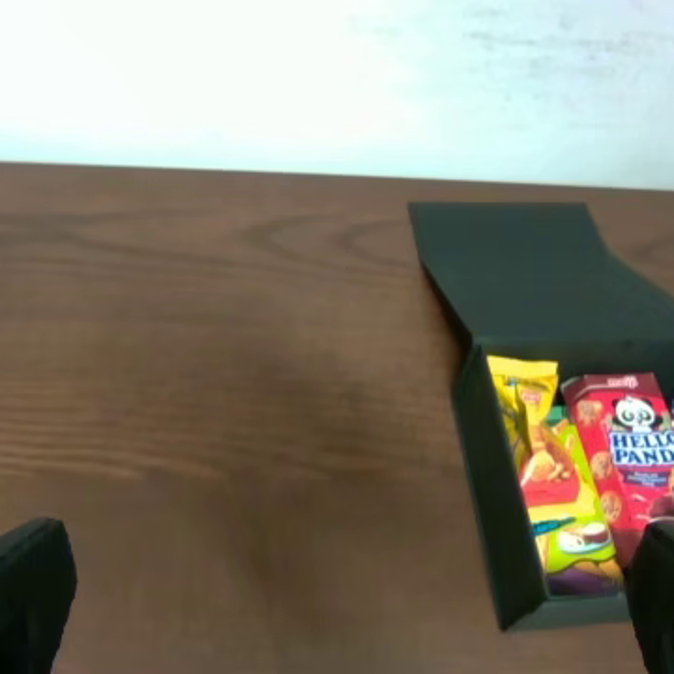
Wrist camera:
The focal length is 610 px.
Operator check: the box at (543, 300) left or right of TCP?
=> Right.
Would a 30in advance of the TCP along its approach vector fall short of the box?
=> No.
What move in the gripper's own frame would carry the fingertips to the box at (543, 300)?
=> Right 6.5in, down 4.8in and forward 15.7in.
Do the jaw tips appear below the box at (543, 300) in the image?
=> Yes.
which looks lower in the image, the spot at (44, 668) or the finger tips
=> The spot at (44, 668).
